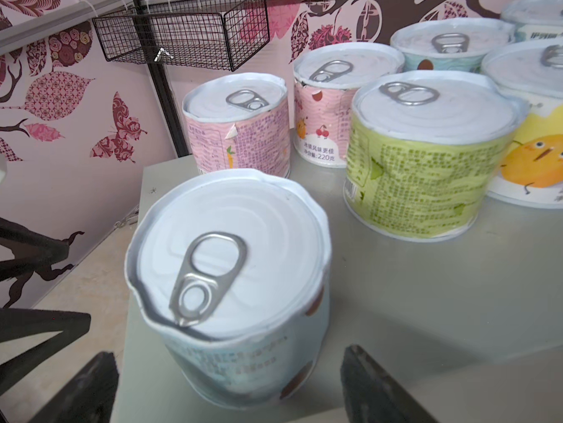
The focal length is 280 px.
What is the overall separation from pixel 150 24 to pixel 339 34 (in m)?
0.461

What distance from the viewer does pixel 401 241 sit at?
0.178m

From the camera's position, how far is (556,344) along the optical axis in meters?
0.140

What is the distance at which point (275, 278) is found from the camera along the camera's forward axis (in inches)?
3.56

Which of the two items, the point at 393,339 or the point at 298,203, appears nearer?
the point at 298,203

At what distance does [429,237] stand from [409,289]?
34 mm

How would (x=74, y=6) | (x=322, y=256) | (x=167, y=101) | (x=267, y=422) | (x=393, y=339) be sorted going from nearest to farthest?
(x=322, y=256) → (x=267, y=422) → (x=393, y=339) → (x=74, y=6) → (x=167, y=101)

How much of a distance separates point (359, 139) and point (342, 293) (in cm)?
7.7

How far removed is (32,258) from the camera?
0.225 meters

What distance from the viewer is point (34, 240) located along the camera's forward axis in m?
0.215

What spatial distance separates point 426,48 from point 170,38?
2.122ft

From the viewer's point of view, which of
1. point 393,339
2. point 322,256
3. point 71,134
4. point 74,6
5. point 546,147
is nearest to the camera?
point 322,256

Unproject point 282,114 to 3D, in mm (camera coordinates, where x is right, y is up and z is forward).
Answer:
(-1, 60, 186)

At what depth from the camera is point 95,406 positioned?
74 mm

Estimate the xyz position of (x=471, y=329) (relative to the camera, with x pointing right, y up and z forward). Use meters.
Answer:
(0.080, -0.048, 0.143)

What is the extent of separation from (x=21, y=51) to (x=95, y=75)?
6.15 inches

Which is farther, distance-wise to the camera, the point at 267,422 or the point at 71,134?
the point at 71,134

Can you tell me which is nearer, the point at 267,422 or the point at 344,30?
the point at 267,422

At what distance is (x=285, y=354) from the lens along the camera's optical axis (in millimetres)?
96

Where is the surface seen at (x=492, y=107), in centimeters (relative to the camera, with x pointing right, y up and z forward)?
(9.7, 4.6, 15.4)

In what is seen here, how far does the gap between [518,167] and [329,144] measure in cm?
10.2

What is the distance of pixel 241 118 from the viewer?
16.5 cm

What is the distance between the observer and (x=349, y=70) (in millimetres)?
204
